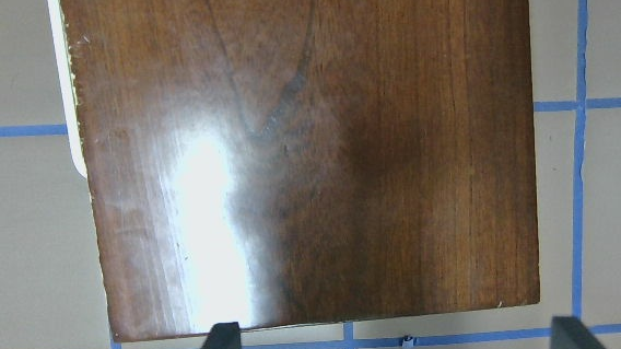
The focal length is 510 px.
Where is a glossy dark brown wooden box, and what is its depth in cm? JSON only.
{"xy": [300, 58], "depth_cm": 28.8}
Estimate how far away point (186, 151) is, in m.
0.29
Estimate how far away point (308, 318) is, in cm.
30.9
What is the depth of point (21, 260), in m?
0.51
